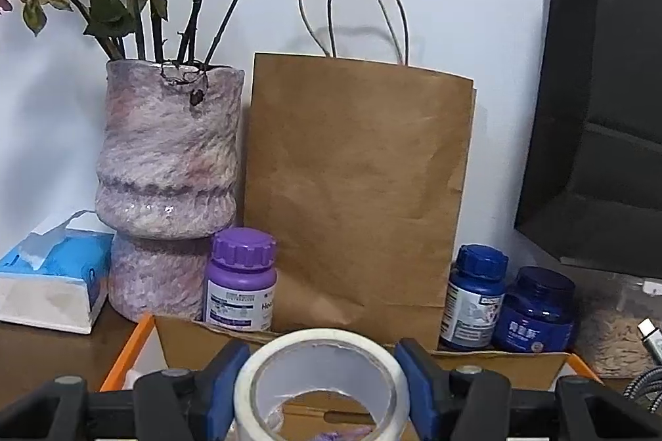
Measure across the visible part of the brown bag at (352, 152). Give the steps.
Physical size: about 20.2 cm
Edge pixels: (246, 141), (465, 165)
Apparent size = sqrt((465 - 246)^2 + (165 - 141)^2) = 220 px
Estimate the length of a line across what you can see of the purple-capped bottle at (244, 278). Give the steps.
Physical size: about 5.7 cm
Edge pixels: (207, 276), (275, 281)
Apparent size = sqrt((275 - 207)^2 + (281 - 276)^2) = 68 px
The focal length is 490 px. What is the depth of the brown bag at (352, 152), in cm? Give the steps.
Distance from the camera = focal length * physical size / apparent size = 490 * 20.2 / 220 = 45.0 cm
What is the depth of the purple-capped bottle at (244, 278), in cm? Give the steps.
Distance from the camera = focal length * physical size / apparent size = 490 * 5.7 / 68 = 41.1 cm
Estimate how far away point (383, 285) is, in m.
0.441
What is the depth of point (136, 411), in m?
0.083
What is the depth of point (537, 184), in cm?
45.2
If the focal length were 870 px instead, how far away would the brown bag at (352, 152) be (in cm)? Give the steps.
Distance from the camera = focal length * physical size / apparent size = 870 * 20.2 / 220 = 79.9 cm
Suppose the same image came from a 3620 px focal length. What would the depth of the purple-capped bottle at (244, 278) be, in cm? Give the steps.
Distance from the camera = focal length * physical size / apparent size = 3620 * 5.7 / 68 = 303.4 cm
